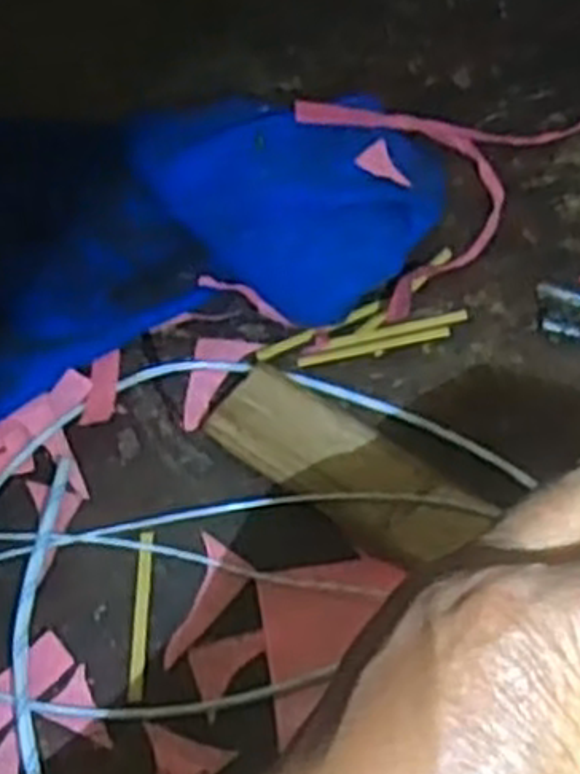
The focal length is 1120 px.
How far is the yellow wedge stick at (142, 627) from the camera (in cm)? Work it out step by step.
Edges: (147, 532), (134, 702)
Physical size: about 6.7 cm
Size in the image = sqrt((147 - 134)^2 + (702 - 532)^2) = 170 px
Distance from the camera = focal length * physical size / size in the image = 1120 * 6.7 / 170 = 44.1 cm
